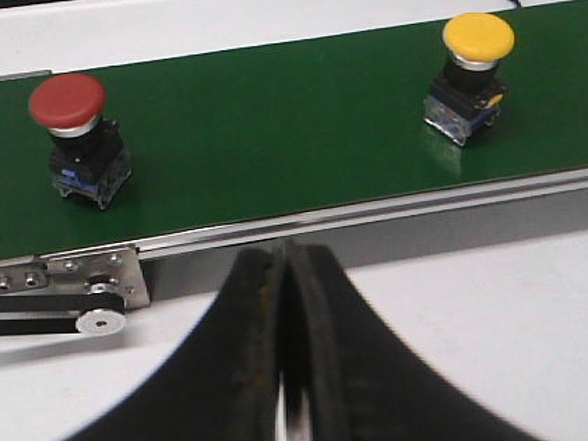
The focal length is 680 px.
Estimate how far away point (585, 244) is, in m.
0.45
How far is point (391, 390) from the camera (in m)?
0.07
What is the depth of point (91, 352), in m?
0.41
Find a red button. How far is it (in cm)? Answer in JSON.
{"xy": [70, 99], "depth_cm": 35.4}
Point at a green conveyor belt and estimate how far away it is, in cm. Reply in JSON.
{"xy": [305, 124], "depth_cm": 43.7}
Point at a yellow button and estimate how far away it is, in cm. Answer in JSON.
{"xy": [479, 36], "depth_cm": 37.7}
